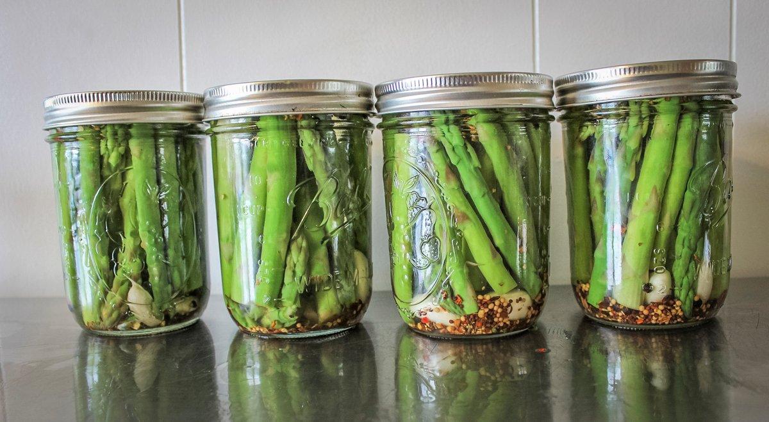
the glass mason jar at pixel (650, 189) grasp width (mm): 80
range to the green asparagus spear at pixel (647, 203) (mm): 509
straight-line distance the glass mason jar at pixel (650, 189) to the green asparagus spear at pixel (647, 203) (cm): 0.7
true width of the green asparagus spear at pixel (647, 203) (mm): 13
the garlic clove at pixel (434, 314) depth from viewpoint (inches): 20.4
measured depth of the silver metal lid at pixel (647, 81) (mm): 495
